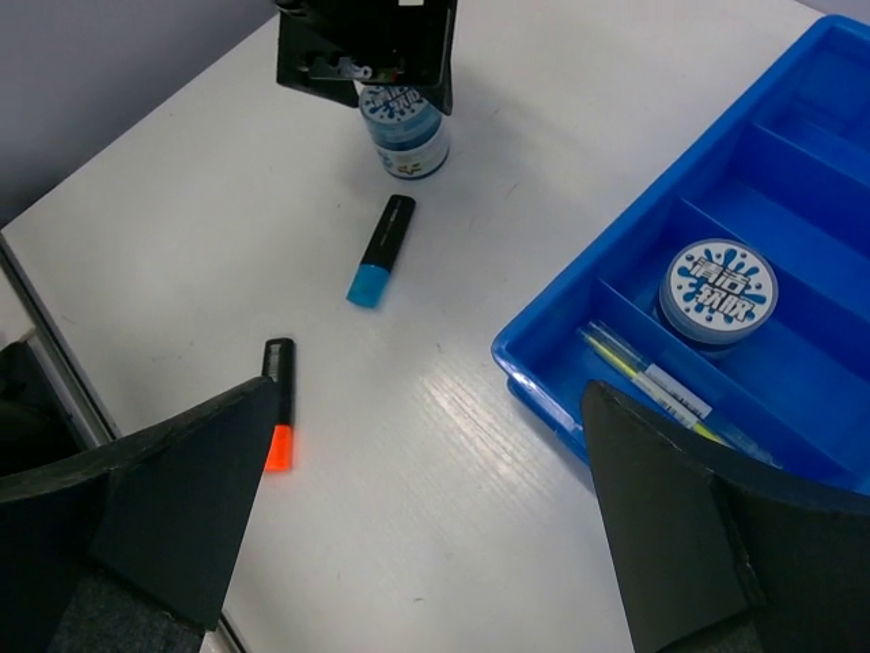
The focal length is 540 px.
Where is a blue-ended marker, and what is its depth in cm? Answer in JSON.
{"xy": [382, 252], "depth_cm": 44.1}
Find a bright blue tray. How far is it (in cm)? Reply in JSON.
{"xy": [775, 180], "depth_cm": 39.4}
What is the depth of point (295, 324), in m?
0.446
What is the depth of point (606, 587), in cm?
33.7
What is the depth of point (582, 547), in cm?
34.8
